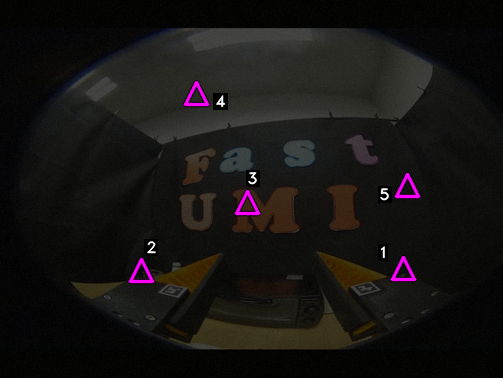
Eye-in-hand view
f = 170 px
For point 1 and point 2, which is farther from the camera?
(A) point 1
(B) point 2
(B)
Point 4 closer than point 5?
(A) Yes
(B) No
(B)
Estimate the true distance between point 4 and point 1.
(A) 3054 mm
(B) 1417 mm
(A)
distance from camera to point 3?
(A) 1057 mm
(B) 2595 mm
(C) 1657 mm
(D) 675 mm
(A)
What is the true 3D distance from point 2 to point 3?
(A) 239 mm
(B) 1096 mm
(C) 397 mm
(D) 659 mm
(B)
